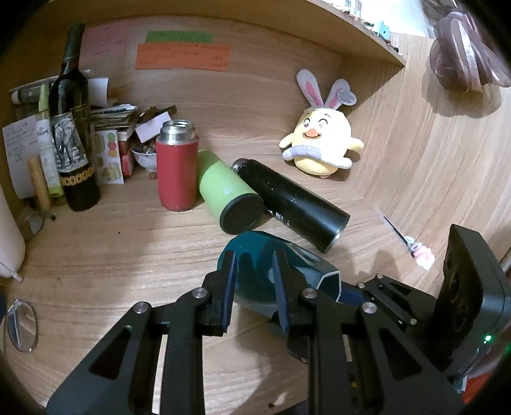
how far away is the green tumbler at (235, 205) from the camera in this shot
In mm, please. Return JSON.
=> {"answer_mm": 233}
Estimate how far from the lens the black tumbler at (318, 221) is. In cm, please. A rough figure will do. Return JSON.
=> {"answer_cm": 25}
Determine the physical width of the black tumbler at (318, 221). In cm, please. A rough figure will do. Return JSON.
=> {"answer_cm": 6}
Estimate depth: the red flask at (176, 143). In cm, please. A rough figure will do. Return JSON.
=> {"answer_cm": 22}
